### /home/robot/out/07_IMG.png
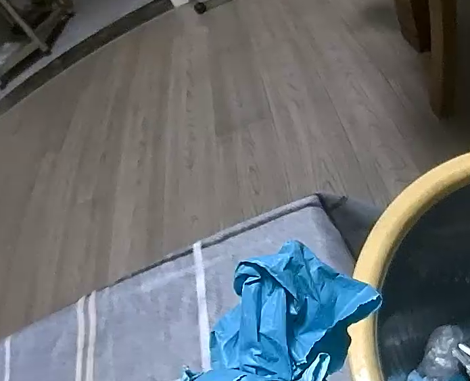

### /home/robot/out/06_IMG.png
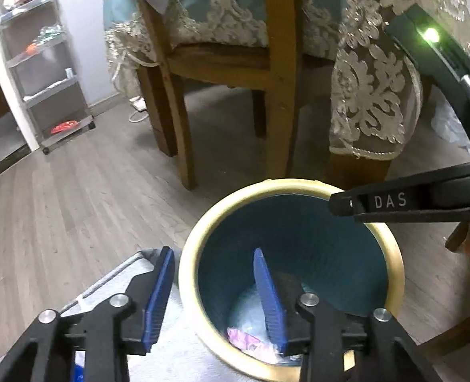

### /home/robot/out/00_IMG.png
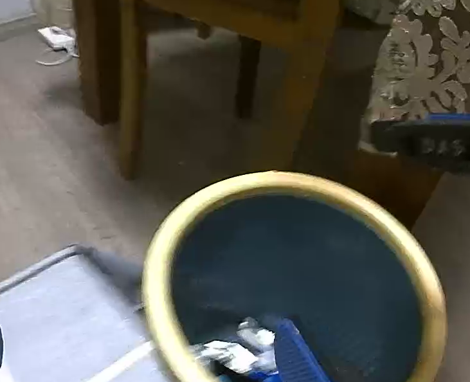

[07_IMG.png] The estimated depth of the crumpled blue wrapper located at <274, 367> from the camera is 108 millimetres.
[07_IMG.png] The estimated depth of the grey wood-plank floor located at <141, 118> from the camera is 1028 millimetres.
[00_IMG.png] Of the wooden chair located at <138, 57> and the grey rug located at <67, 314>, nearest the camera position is the grey rug.
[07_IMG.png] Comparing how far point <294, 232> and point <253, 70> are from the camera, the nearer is point <294, 232>.
